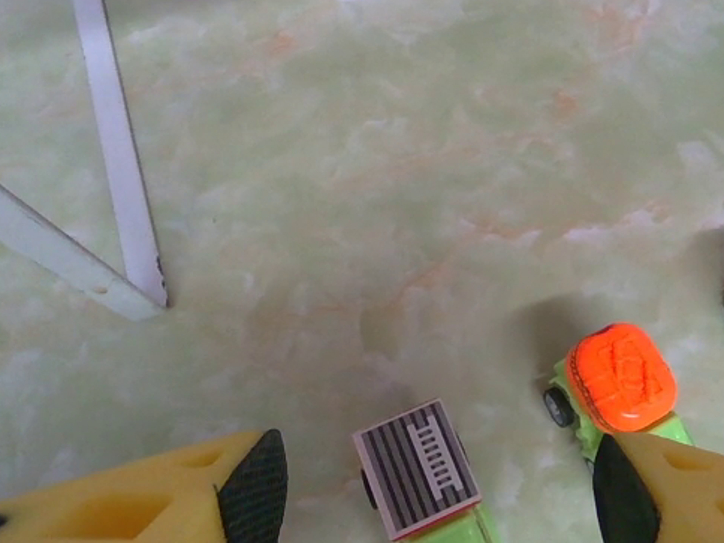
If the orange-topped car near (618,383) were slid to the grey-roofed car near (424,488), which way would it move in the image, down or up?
down
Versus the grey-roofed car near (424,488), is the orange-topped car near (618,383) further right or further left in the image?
right
